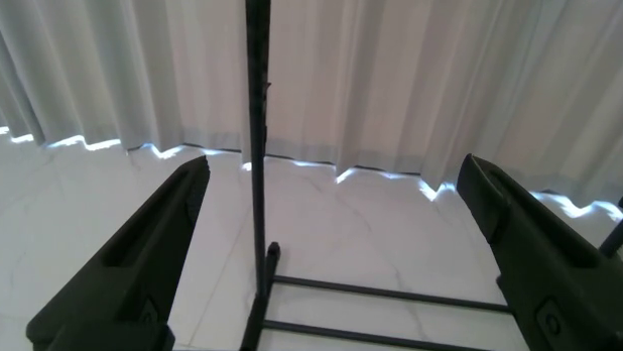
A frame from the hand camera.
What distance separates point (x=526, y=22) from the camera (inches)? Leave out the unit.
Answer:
41.1
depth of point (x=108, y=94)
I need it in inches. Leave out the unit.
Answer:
52.3
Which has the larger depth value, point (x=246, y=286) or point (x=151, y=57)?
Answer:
point (x=151, y=57)
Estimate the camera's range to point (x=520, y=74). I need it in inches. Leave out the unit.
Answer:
43.5
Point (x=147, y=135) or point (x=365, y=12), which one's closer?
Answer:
point (x=365, y=12)
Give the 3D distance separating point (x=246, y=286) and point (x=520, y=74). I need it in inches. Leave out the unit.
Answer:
44.1
